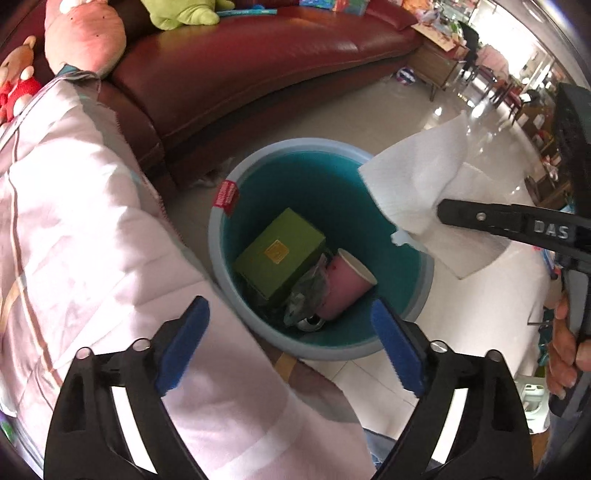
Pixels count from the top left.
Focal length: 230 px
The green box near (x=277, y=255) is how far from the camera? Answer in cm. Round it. 26
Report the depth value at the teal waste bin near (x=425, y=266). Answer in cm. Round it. 21
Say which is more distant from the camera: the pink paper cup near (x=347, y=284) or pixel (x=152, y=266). pink paper cup near (x=347, y=284)
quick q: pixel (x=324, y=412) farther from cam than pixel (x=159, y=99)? No.
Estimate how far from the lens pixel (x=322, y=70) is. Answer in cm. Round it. 55
